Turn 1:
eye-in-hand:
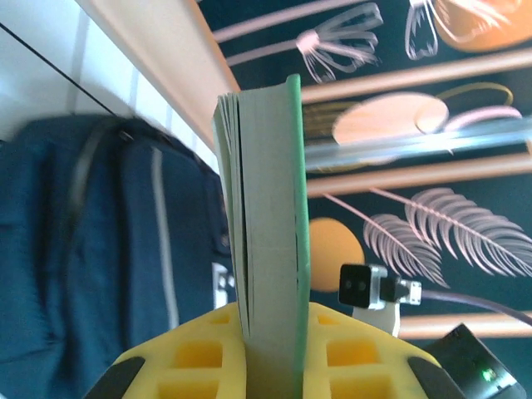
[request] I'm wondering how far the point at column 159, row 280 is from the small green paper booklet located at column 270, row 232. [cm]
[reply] 28.4
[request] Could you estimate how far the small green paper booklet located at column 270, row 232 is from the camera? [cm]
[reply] 6.8
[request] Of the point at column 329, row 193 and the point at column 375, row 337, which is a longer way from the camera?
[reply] point at column 329, row 193
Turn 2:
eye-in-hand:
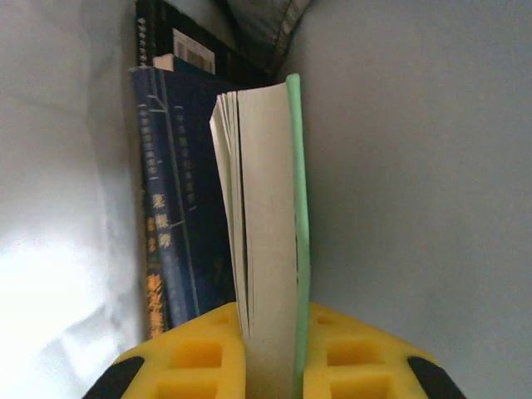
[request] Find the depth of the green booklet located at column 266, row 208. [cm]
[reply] 6.9
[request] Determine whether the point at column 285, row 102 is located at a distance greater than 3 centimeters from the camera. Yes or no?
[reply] Yes
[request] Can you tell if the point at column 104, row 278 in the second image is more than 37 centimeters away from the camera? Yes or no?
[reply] No
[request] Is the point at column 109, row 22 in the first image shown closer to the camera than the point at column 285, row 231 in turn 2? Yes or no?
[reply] No
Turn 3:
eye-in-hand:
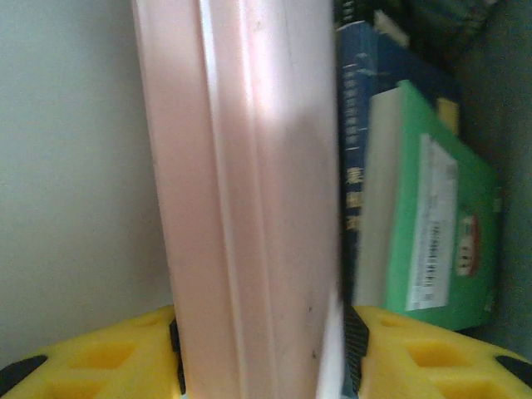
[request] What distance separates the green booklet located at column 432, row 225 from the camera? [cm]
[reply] 12.6
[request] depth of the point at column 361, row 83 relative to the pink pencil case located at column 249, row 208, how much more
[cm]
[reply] 5.3
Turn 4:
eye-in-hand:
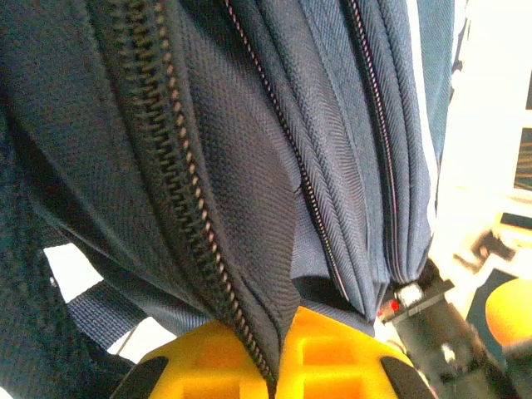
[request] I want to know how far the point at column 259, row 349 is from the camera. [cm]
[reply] 6.6
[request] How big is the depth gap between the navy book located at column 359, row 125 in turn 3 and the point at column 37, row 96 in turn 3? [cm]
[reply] 2.2
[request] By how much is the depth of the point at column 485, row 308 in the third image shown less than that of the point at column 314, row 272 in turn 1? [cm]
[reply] 62.5
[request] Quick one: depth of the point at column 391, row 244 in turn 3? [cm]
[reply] 10.8
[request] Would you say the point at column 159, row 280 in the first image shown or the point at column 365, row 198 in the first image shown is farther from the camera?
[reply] point at column 365, row 198 in the first image shown
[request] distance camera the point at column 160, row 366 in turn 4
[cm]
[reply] 6.0
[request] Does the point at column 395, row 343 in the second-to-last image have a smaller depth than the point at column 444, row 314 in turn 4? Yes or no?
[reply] Yes
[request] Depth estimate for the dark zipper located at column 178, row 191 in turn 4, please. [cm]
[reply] 6.2
